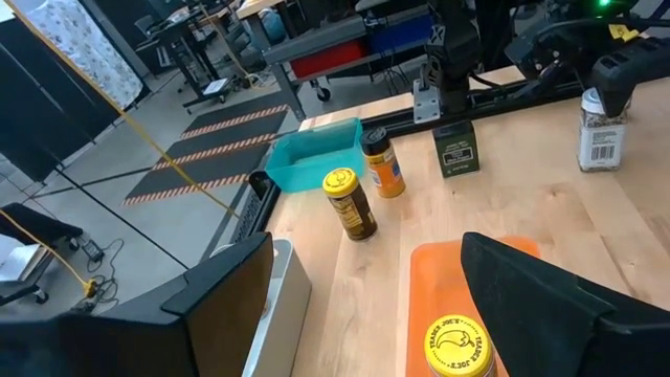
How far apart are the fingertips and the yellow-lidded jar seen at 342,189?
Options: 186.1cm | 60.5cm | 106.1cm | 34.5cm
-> 34.5cm
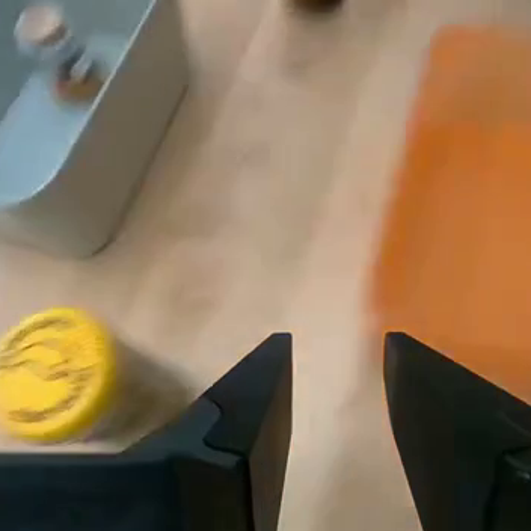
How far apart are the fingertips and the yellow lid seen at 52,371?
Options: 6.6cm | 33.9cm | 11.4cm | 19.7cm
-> 11.4cm
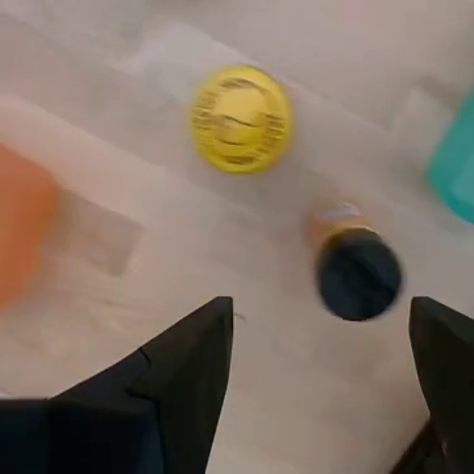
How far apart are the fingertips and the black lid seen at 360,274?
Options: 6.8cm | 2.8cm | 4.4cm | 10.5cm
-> 10.5cm
